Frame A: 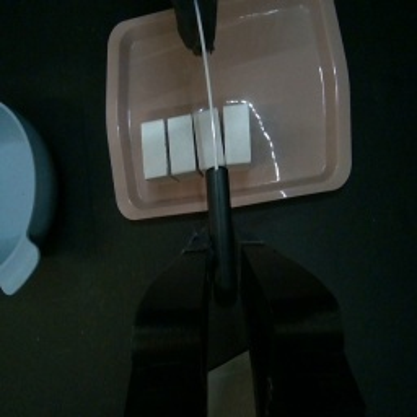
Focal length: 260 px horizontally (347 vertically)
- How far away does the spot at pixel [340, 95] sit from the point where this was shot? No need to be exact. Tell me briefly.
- Around 24 cm.
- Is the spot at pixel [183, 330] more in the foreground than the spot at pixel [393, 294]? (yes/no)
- Yes
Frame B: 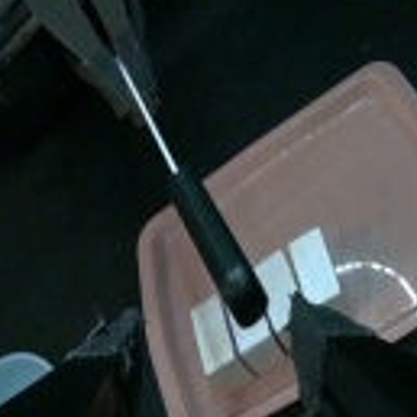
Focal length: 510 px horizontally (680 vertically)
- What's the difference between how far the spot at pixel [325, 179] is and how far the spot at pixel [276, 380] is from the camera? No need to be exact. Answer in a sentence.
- It's 5 cm deeper.
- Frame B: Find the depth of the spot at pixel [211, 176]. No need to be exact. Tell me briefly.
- Roughly 41 cm from the viewpoint.
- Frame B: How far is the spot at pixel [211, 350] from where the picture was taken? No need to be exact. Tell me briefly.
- 33 cm or so.
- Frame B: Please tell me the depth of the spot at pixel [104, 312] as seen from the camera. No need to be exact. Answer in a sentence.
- I'd estimate 42 cm.
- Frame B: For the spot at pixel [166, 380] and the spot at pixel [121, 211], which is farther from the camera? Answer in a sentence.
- It would be the spot at pixel [121, 211].
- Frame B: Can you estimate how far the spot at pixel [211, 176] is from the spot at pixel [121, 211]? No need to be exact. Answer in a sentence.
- I get 9 cm.
